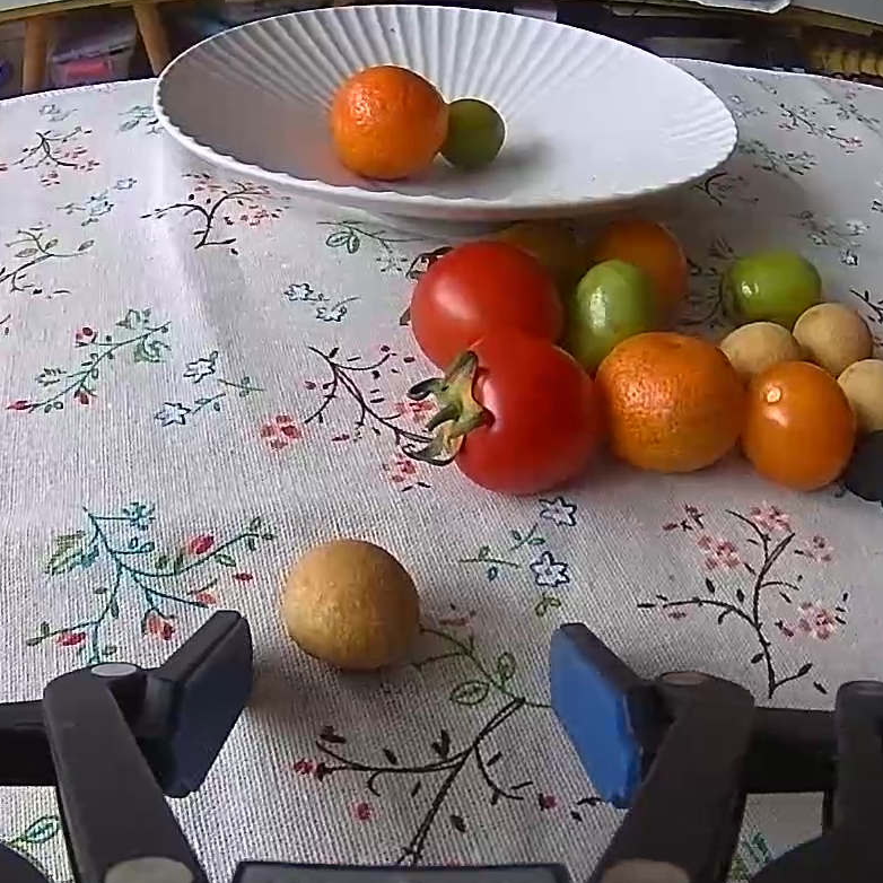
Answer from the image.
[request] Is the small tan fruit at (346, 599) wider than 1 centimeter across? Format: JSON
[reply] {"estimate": true}
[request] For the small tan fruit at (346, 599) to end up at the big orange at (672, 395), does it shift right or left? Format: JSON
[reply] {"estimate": "right"}
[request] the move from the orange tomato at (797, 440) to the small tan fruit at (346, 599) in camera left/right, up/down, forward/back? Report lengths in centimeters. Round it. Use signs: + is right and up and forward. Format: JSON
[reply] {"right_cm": -10, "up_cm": -3, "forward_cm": -3}
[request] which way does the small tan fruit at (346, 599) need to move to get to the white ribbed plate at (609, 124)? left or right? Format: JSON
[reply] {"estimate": "right"}
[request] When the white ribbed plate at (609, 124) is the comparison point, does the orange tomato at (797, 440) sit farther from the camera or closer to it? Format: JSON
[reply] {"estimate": "closer"}
